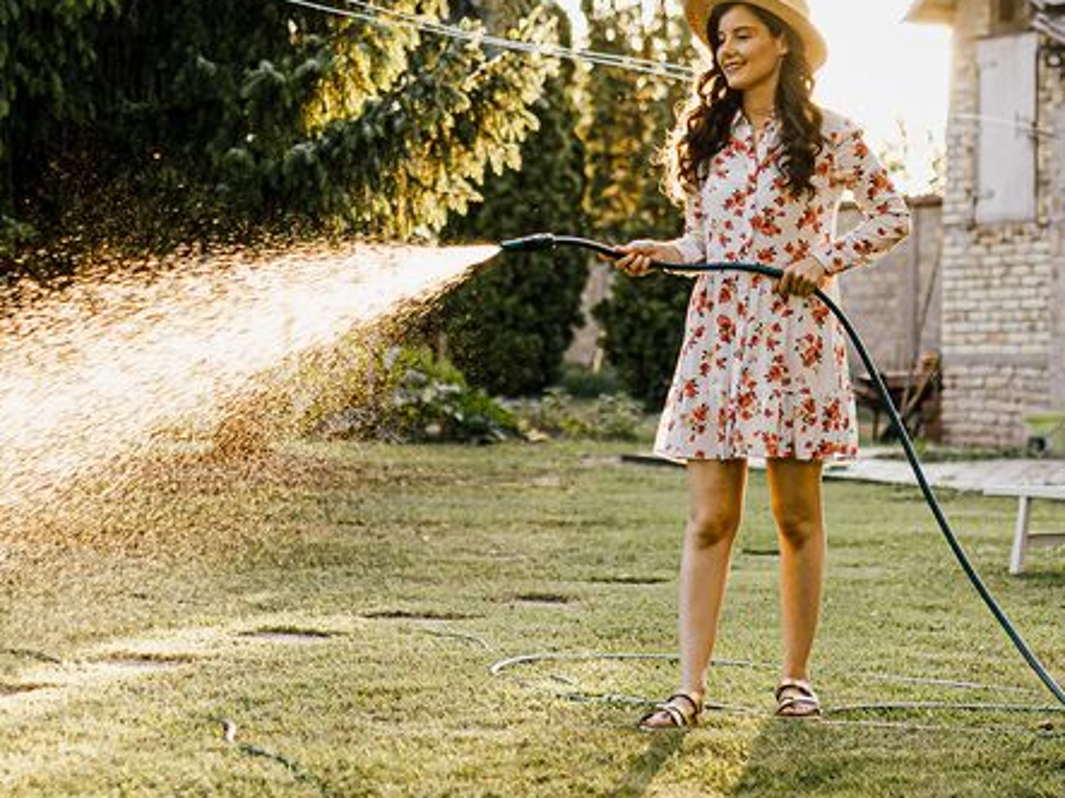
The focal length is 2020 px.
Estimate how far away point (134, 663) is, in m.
5.457
